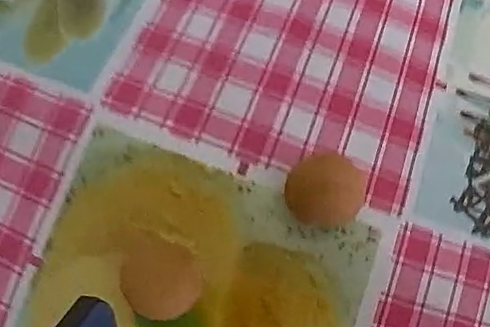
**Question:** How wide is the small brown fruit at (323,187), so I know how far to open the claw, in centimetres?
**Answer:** 2.7 cm.

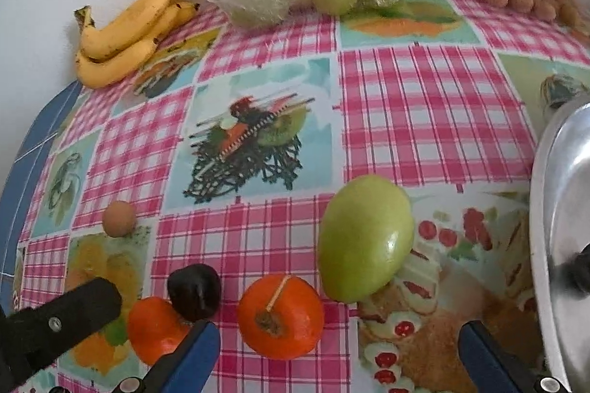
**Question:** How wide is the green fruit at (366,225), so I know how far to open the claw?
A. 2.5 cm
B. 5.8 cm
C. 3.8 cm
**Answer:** C. 3.8 cm

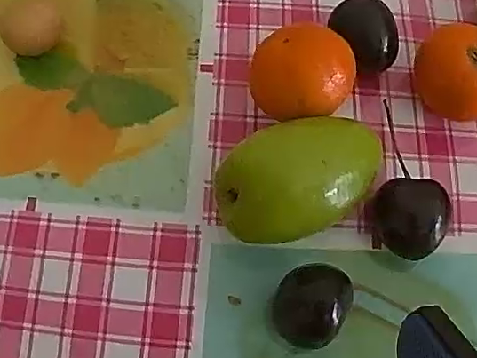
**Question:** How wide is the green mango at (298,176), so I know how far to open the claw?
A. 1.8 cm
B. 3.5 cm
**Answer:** B. 3.5 cm

